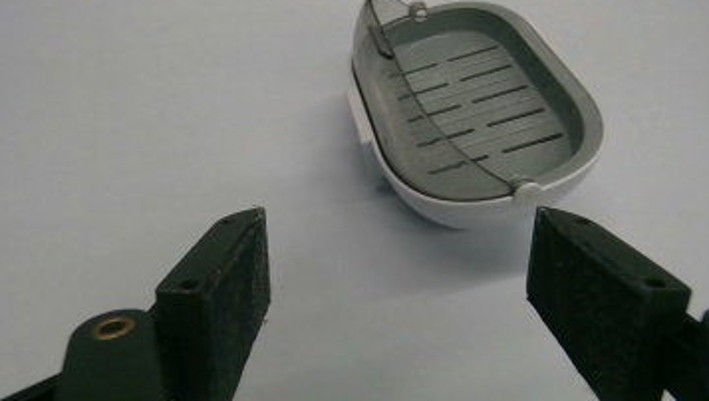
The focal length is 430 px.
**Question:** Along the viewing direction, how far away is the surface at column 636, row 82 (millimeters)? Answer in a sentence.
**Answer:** Seen from the camera, the surface at column 636, row 82 lies at a depth of 282 mm.

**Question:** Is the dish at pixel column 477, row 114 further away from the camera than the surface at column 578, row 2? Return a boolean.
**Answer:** False

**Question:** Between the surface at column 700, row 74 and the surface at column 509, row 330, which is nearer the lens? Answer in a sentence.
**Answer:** Of the surface at column 509, row 330 and the surface at column 700, row 74, the lower depth value goes to the surface at column 509, row 330.

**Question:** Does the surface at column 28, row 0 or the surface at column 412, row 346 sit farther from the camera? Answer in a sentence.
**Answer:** In terms of distance to the camera, between the surface at column 28, row 0 and the surface at column 412, row 346 the larger belongs to the surface at column 28, row 0.

